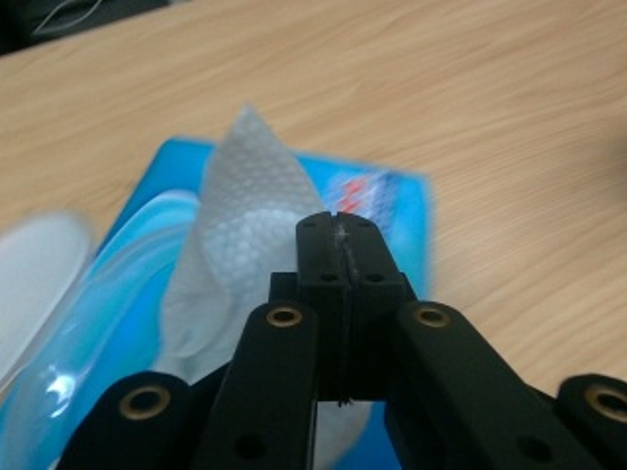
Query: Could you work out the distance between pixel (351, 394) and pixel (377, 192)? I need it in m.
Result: 0.090 m
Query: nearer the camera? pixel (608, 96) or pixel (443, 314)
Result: Pixel (443, 314)
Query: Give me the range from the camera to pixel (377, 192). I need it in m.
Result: 0.158 m
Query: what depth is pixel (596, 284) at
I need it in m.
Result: 0.202 m
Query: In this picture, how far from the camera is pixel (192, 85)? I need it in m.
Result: 0.307 m
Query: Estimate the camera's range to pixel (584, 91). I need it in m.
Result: 0.279 m
